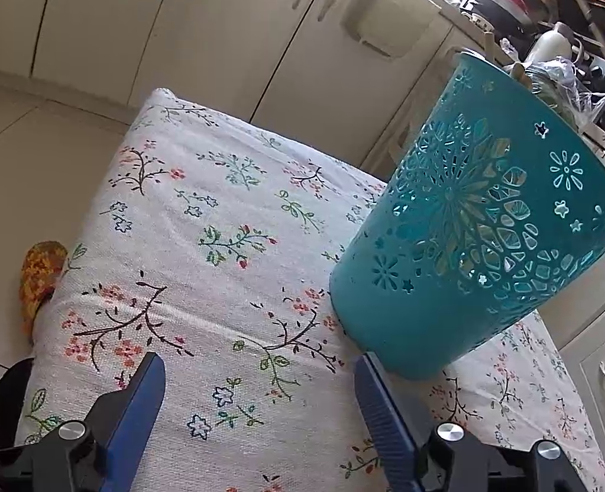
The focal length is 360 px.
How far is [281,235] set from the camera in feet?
0.782

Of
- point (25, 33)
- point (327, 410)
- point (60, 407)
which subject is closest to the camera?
point (60, 407)

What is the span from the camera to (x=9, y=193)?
2.002 feet

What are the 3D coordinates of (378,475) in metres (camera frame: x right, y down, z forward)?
(0.040, 0.107, 0.145)

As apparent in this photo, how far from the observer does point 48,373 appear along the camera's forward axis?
0.338 ft

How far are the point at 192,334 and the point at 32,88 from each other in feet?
3.999

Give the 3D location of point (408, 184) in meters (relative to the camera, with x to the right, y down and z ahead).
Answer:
(0.054, -0.031, 0.177)

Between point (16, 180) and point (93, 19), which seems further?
point (93, 19)

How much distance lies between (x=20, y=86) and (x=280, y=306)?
124.6cm

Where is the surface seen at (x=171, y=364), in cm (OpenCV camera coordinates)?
(-5.2, 4.8, 13.4)

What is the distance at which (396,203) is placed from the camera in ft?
0.601

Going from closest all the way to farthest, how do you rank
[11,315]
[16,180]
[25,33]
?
1. [11,315]
2. [16,180]
3. [25,33]

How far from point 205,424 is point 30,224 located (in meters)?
0.708

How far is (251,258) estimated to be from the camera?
0.206m

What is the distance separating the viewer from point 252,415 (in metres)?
0.138

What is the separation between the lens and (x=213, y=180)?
240mm

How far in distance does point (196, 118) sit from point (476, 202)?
23.8 cm

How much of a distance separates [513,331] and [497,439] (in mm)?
163

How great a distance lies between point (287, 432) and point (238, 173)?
0.187m

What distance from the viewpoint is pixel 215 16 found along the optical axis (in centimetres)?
81.9

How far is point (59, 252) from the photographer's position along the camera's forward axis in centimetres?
51.3

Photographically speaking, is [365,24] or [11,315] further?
[365,24]

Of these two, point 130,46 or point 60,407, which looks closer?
point 60,407
